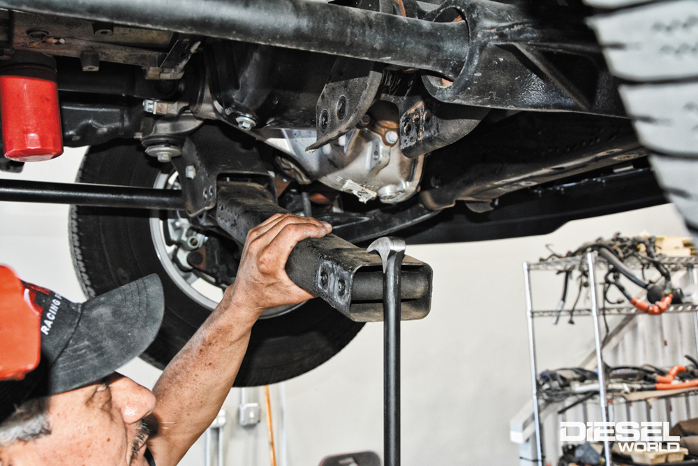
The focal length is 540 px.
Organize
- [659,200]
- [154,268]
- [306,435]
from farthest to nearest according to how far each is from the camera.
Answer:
[306,435], [154,268], [659,200]

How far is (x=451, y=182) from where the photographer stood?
1.25 m

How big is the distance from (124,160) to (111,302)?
61 centimetres

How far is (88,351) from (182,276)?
674 millimetres

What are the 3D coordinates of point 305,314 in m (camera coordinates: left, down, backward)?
(0.13, 0.24, -1.58)

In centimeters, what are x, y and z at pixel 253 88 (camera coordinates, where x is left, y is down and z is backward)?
(16, -25, -92)

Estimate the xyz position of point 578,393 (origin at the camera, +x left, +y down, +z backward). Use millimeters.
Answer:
(-1405, 981, -3301)

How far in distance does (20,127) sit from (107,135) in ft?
1.04

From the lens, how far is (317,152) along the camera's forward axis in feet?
3.92

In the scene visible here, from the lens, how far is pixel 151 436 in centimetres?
117

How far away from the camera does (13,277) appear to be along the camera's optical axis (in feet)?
2.28

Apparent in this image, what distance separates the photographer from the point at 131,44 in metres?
0.83

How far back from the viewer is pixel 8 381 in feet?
2.31

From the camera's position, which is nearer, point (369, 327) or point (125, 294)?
point (125, 294)

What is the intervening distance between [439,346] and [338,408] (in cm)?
103

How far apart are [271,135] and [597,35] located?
34.9 inches

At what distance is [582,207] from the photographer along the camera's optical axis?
54.3 inches

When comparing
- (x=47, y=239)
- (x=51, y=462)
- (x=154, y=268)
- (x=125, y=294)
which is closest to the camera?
(x=51, y=462)

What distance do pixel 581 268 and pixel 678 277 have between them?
1690mm

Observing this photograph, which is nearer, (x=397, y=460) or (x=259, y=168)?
(x=397, y=460)

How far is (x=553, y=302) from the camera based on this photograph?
522cm

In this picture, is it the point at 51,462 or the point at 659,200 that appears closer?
the point at 51,462

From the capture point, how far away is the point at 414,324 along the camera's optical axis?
4449mm
